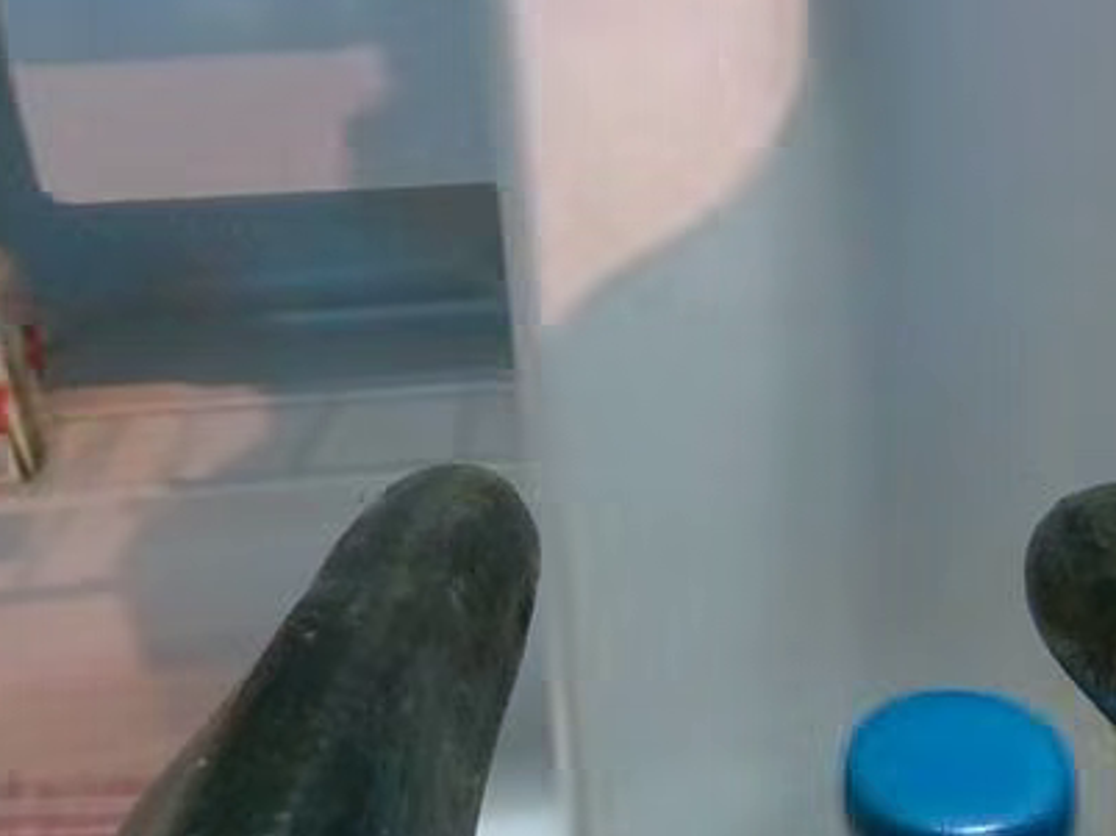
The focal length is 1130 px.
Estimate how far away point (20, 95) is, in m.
0.35
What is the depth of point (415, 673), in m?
0.07
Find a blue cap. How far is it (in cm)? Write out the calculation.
Position in the image: (956, 792)
Edges: (842, 797), (1075, 797)
Size in pixels = 1075 − 842 = 233 px
Real size ≈ 2.6 cm
Distance from the camera = focal length × real size / size in pixels = 1130 × 2.6 / 233 = 12.6 cm
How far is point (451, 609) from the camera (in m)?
0.08
